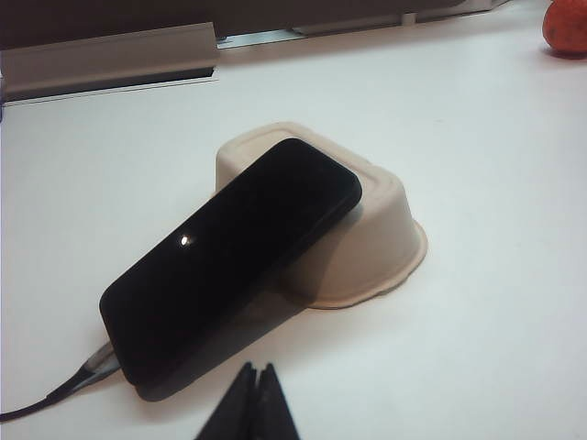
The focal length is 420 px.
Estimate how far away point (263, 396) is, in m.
0.088
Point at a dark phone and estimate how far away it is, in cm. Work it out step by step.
Location: (198, 277)
Edges: (117, 353), (327, 157)
Size in pixels = sqrt((327 - 117)^2 + (353 - 157)^2) = 287 px
Actual size ≈ 16.5 cm
Distance from the camera = focal length * actual size / size in pixels = 420 * 16.5 / 287 = 24.1 cm
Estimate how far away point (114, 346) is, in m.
0.235
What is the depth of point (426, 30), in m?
0.700
